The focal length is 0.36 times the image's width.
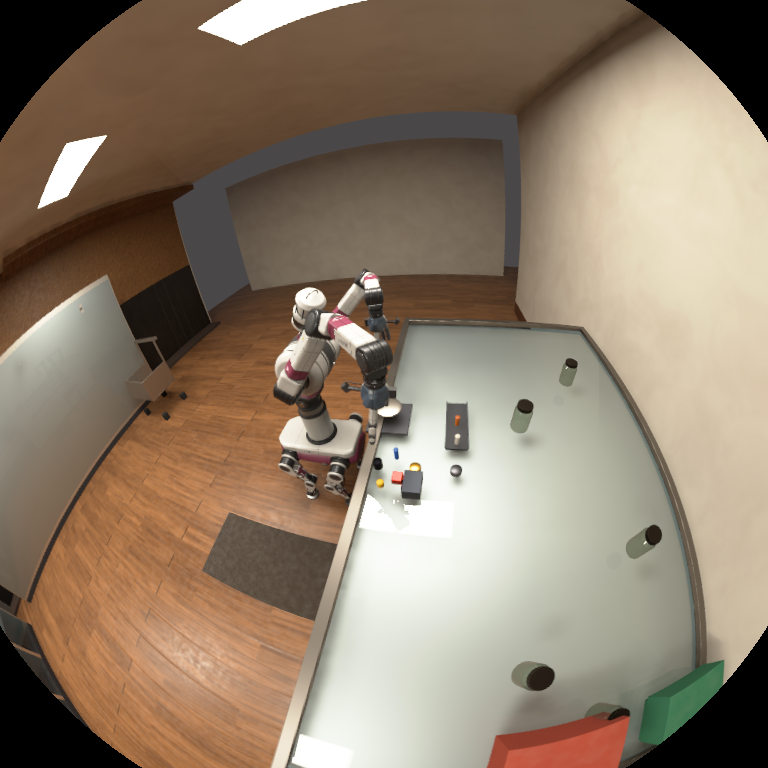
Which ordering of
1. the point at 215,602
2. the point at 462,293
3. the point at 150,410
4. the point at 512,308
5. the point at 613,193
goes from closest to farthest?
the point at 613,193
the point at 215,602
the point at 150,410
the point at 512,308
the point at 462,293

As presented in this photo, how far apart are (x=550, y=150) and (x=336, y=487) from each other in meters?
3.44

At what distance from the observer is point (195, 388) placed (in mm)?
3199

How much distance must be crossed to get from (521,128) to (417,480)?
157.14 inches

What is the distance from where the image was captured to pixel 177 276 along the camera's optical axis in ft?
13.04

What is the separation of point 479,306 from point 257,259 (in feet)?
18.15

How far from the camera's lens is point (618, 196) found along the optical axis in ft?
2.97

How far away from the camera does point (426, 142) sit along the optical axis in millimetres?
3784

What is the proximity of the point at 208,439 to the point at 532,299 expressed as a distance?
4034 millimetres

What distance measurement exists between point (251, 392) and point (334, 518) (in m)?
1.93

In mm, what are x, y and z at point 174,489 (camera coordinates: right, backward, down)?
(-1980, -1920, 997)

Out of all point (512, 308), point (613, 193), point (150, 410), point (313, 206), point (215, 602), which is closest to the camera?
point (613, 193)

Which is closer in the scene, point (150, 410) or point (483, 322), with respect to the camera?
point (483, 322)

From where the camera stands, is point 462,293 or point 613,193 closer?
point 613,193

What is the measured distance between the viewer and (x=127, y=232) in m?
2.62

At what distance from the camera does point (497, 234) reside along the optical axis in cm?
472.6

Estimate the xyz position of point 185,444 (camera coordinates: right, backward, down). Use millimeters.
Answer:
(-2152, -2375, 656)

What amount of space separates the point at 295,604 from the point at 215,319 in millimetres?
5991

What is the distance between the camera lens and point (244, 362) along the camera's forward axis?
3542 millimetres

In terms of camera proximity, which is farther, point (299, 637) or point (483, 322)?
point (483, 322)

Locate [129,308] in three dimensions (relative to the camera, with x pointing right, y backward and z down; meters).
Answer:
(-4.257, -3.042, -1.263)

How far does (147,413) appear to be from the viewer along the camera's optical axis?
2814 mm

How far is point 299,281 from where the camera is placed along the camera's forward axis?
20.629 feet
